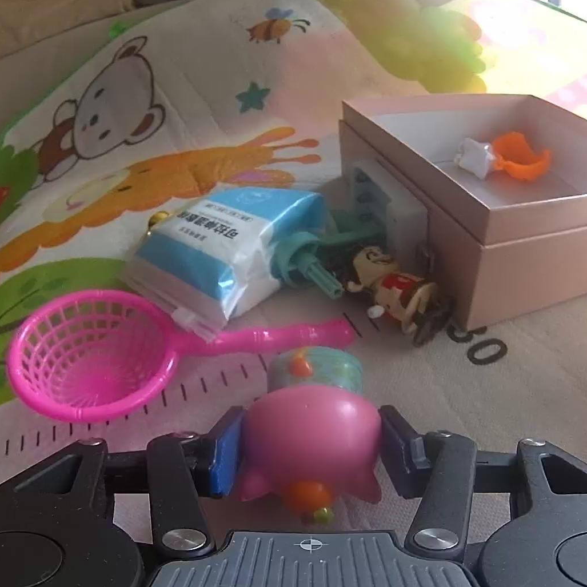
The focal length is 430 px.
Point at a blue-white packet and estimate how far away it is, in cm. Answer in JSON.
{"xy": [204, 266], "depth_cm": 19.3}
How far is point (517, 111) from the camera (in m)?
0.334
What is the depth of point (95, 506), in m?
0.070
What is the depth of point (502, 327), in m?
0.209
